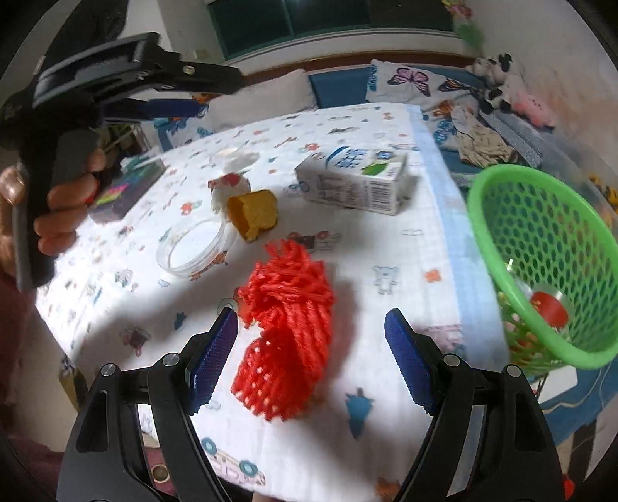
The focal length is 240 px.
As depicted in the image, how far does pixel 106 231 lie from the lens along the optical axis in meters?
0.41

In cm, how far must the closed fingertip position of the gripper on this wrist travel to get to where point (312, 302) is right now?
0.7

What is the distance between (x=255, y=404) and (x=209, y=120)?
4.882 ft

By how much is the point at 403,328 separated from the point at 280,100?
49.32 inches

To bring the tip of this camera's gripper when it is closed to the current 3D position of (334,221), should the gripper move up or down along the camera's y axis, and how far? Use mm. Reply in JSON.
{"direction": "up", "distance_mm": 64}

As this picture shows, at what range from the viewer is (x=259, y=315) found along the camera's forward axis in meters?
0.14

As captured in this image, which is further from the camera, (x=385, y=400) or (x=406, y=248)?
(x=406, y=248)

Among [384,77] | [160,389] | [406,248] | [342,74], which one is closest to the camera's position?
[160,389]

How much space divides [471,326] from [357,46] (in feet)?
6.57

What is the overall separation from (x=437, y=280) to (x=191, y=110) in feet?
0.85

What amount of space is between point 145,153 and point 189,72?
206.1cm

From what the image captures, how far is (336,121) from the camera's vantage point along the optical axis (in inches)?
17.84

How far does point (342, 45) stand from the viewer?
4.332 feet

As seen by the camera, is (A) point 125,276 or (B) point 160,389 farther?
(A) point 125,276

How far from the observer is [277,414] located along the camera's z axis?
0.367 ft

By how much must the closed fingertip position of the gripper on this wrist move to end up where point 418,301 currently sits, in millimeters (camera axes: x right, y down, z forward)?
(76, 1, 28)

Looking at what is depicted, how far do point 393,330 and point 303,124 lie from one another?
19.21 inches

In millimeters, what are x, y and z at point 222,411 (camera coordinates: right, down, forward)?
(-62, 113, 129)

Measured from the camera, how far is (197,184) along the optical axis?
0.39 meters

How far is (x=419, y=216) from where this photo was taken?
21.4 cm

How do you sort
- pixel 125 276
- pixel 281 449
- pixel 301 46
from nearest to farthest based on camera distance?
pixel 281 449, pixel 125 276, pixel 301 46

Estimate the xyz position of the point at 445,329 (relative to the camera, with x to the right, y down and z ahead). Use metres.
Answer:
(0.091, 0.055, 0.137)

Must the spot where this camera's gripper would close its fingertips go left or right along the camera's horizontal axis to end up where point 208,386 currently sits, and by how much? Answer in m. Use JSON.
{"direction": "left", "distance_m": 0.040}

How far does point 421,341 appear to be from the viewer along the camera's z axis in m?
0.08

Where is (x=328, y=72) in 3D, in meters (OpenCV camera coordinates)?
(0.099, -0.986, 1.060)

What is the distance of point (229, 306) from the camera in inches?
7.55

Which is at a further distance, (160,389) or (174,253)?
(174,253)
